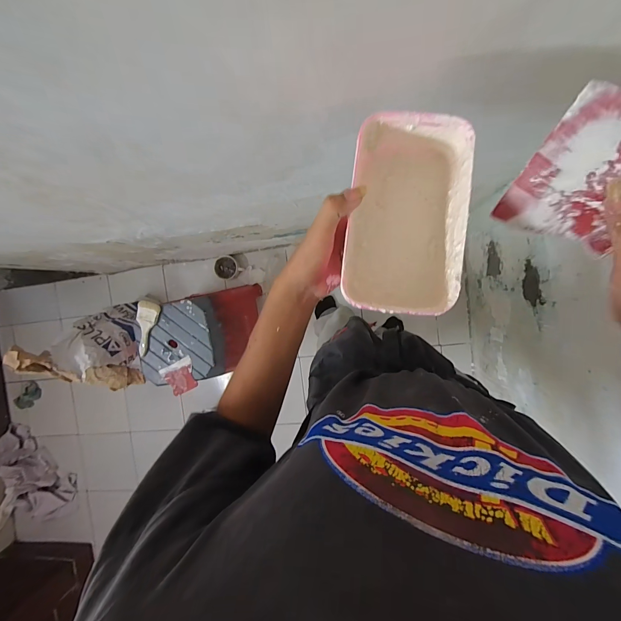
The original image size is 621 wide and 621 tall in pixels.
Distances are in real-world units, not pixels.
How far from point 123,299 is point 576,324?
5.823 ft

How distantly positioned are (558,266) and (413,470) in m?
0.703

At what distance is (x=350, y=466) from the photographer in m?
0.219

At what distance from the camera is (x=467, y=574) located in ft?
0.676

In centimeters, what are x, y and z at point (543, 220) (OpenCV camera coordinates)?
(22.1, -8.5, 30.9)

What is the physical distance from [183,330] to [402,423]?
929mm

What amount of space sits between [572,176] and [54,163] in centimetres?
61.9

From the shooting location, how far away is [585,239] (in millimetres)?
301

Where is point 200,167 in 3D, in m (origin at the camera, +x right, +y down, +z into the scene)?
(-0.187, -0.243, 0.553)

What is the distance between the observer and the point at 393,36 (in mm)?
310

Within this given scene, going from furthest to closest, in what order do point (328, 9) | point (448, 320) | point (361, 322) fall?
point (448, 320) → point (361, 322) → point (328, 9)

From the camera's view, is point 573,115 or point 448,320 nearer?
point 573,115

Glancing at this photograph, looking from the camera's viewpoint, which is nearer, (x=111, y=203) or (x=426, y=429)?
(x=426, y=429)

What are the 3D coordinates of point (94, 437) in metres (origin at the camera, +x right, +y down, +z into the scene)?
(-1.108, 0.654, 1.670)

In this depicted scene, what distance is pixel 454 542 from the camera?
17.3cm

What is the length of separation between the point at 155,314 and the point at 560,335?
1.112 meters

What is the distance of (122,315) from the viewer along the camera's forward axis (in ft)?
4.439

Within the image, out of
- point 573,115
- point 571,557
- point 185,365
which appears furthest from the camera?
point 185,365

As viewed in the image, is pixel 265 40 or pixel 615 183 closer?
pixel 615 183

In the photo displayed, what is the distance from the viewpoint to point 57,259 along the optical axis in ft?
3.721

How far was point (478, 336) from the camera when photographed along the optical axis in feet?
4.137

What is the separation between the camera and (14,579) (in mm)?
1383

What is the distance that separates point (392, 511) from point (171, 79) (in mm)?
423
